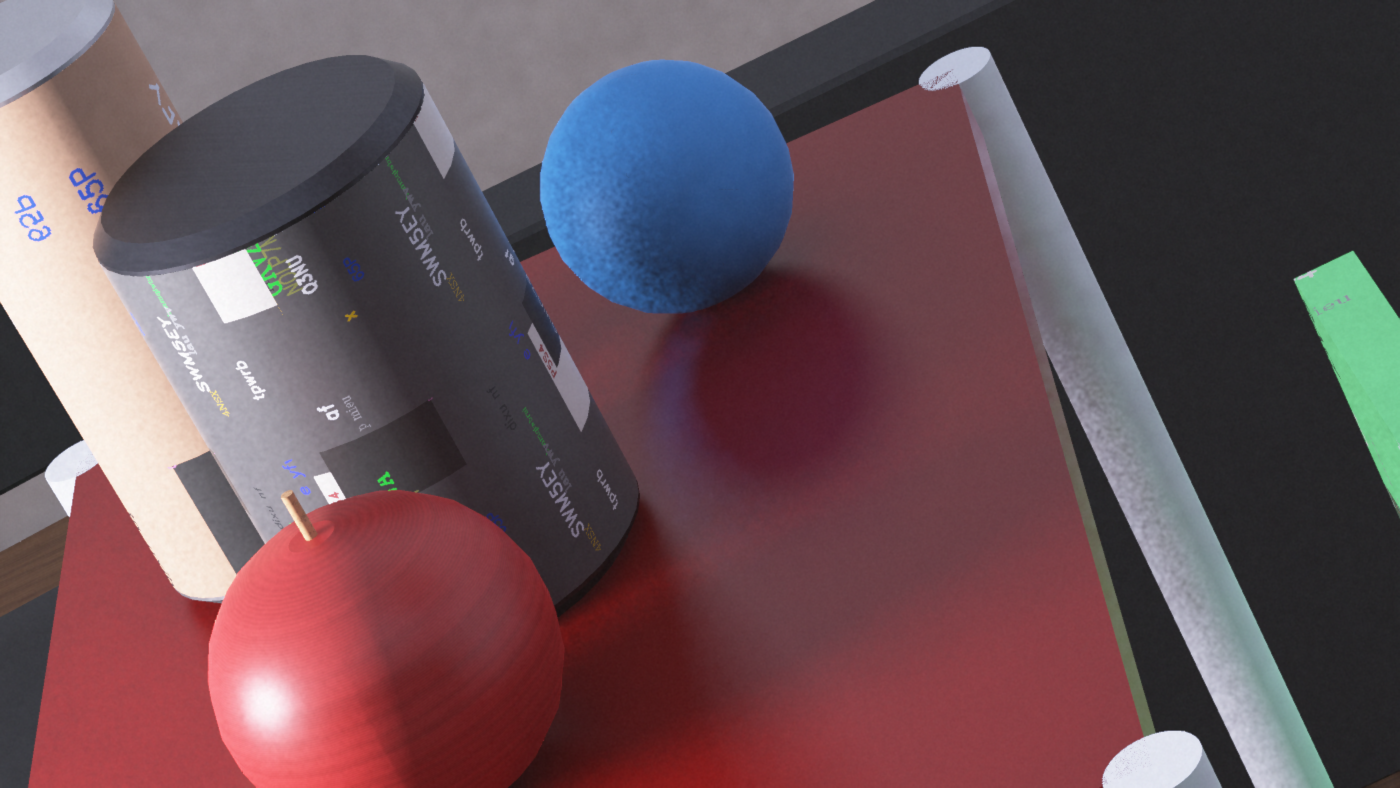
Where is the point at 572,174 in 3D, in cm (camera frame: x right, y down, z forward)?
(-2.8, -4.8, 94.2)

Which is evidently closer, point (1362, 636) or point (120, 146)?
point (120, 146)

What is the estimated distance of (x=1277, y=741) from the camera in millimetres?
1098

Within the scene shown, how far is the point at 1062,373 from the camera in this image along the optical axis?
1.051m

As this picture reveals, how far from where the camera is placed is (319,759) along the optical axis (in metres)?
0.796

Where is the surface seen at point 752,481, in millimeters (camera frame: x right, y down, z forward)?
(11, 18, 891)

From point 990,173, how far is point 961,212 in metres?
0.034

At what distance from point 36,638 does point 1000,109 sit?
171.7 cm

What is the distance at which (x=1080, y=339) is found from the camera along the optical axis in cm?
104.2

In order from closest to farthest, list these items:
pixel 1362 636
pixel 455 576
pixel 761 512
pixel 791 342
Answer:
1. pixel 455 576
2. pixel 761 512
3. pixel 791 342
4. pixel 1362 636

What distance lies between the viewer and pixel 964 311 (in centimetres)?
91.3

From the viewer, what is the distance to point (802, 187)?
1.000 metres

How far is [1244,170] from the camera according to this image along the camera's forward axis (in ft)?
8.299

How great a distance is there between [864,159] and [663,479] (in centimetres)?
12.4

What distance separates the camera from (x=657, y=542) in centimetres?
88.7

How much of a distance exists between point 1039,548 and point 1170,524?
0.835ft

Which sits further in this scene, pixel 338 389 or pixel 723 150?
pixel 723 150

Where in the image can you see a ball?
(667, 186)
